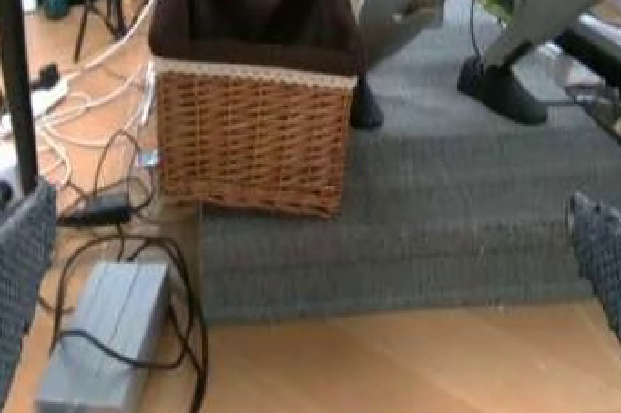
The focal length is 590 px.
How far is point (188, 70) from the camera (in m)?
0.86
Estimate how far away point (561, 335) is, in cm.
91.3
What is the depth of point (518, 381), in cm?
85.4
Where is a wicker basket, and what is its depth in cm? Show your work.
Pixel: (255, 137)
Opposite edges: (161, 127), (345, 147)
Apparent span = sqrt((345 - 161)^2 + (147 - 127)^2) = 185 px
Physical span: about 28.8 cm
Distance from the camera = focal length * physical span / apparent span = 590 * 28.8 / 185 = 91.8 cm
